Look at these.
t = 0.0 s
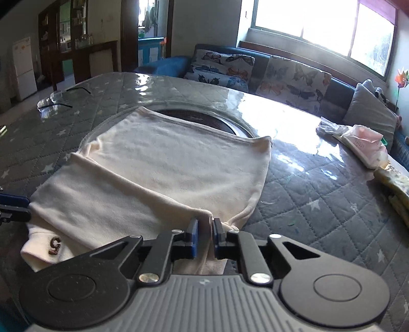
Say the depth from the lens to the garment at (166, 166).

Around 0.266 m.

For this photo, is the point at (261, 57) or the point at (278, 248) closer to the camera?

The nearer one is the point at (278, 248).

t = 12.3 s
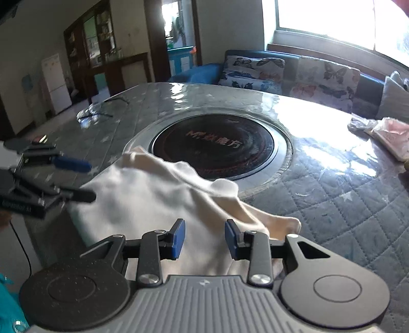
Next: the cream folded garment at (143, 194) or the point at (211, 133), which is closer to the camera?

The cream folded garment at (143, 194) is closer.

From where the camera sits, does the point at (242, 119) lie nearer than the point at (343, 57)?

yes

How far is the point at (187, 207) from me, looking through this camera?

Somewhere near 0.208 m.

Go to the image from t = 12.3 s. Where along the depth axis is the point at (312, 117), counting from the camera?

Approximately 0.410 m.

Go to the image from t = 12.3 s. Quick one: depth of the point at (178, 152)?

I'd say 0.331 m.

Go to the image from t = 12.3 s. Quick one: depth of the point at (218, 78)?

Maybe 1.745 m.

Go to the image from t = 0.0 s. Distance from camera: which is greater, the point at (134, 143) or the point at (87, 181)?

the point at (134, 143)

